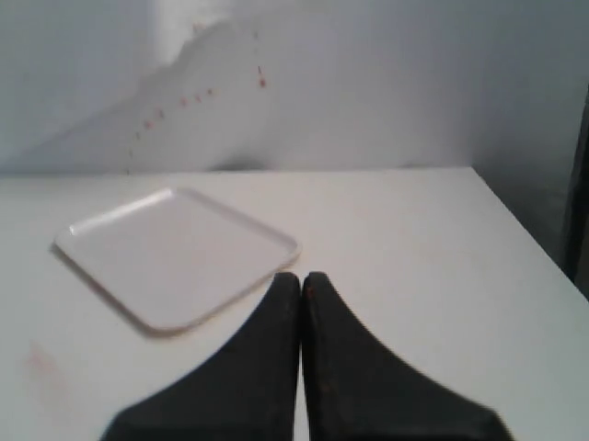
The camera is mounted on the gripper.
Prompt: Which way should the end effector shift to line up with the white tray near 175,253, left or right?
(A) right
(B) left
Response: (B)

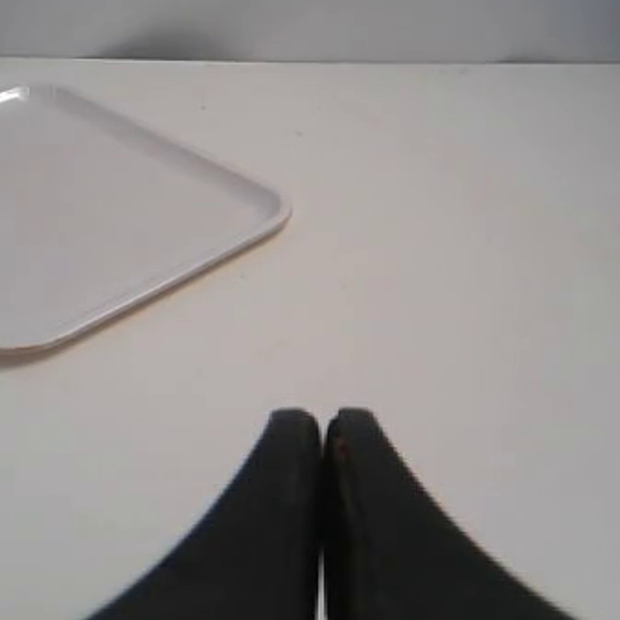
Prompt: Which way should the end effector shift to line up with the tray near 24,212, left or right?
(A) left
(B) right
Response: (A)

